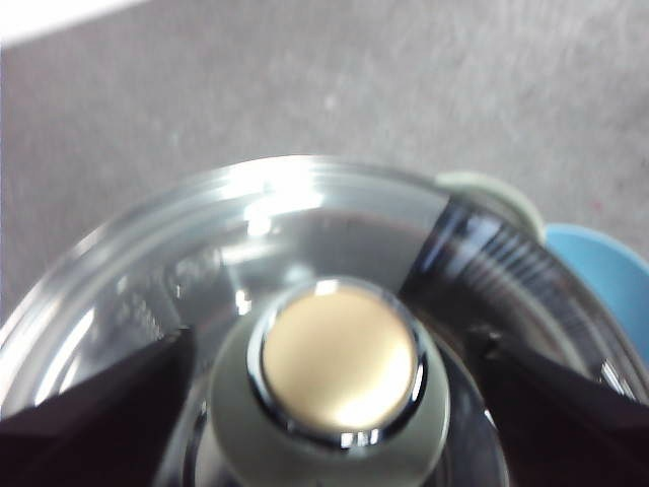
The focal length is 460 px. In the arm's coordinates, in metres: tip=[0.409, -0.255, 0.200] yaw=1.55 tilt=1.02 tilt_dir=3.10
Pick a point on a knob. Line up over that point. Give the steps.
Knob: pixel (340, 366)
Spot straight below the gripper: (331, 337)
Error right in the image ≈ 0.002 m
Error up in the image ≈ -0.014 m
Image right, in the arm's axes = (cos(yaw), sin(yaw)) = (cos(1.55), sin(1.55)) = (0.021, 1.000)
Image up, in the arm's axes = (-sin(yaw), cos(yaw)) = (-1.000, 0.021)
Move = error right × image right + error up × image up = 0.002 × (0.021, 1.000) + (-0.014) × (-1.000, 0.021) = (0.014, 0.002) m
Target = tip + move = (0.409, -0.255) + (0.014, 0.002) = (0.423, -0.253) m
Distance to move = √(0.014² + 0.002²) = 0.014 m
Lined up to begin with (within 0.02 m)? 0.014 < 0.02, so yes
